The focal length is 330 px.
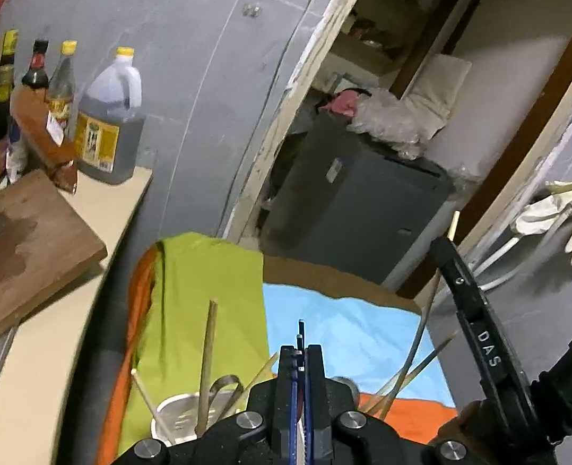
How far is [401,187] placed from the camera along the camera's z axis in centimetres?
119.2

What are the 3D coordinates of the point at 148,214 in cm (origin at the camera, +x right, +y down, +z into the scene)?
(-32.3, -4.8, 72.0)

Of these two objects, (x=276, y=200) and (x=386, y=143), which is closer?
(x=386, y=143)

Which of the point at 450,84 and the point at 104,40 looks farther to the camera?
the point at 450,84

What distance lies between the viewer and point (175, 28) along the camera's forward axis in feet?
1.615

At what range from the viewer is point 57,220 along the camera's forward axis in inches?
14.56

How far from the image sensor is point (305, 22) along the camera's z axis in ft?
1.705

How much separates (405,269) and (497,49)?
1179 millimetres

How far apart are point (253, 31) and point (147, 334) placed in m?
0.532

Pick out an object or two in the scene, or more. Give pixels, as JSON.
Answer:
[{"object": "metal cup", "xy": [183, 421]}, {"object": "cutting board", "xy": [14, 259]}]

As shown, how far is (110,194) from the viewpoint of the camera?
0.538 meters

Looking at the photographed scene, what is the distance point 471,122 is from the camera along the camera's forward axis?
121.4 centimetres

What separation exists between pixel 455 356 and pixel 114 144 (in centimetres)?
117.5

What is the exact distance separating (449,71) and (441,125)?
300mm

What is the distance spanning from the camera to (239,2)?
48.0 cm

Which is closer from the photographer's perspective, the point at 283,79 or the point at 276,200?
the point at 283,79

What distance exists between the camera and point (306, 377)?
0.327 ft

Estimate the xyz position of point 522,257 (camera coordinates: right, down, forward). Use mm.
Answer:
(722, 55, 803)
